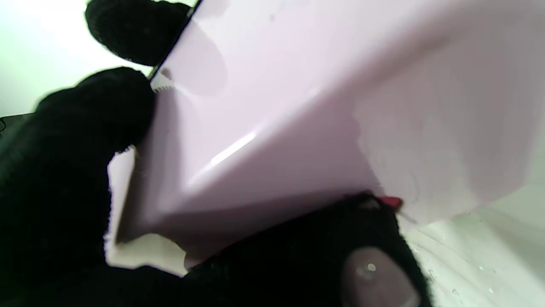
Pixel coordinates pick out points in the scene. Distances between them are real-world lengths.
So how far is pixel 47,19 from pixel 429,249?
approx 145.3 cm
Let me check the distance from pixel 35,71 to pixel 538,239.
Estimated: 177.5 cm.
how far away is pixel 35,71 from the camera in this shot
116.5 cm, roughly.
